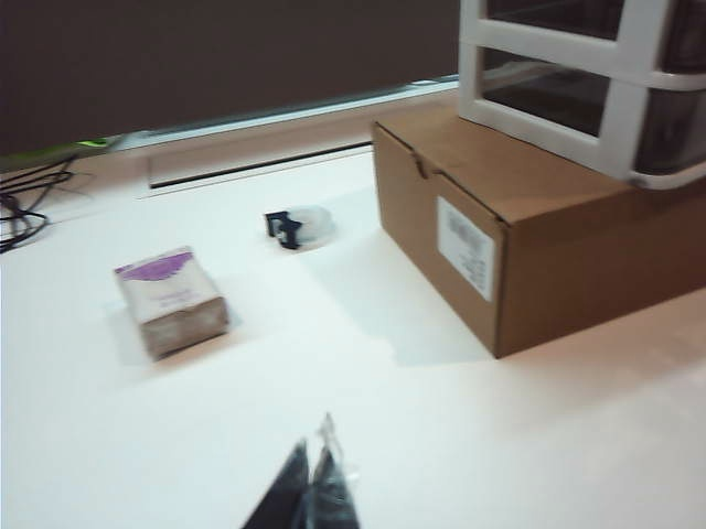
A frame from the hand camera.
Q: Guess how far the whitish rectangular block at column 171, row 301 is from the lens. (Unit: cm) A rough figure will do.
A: It's about 32 centimetres away.
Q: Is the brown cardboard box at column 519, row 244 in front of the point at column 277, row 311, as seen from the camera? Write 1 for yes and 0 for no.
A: 1
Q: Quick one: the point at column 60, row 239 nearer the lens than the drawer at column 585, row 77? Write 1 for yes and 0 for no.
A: 0
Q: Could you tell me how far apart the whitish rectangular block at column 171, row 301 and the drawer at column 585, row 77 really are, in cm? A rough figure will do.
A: Estimated: 28 centimetres.
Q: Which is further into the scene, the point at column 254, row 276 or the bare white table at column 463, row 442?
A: I'd go with the point at column 254, row 276.
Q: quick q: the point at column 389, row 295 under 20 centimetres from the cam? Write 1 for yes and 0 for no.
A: 0
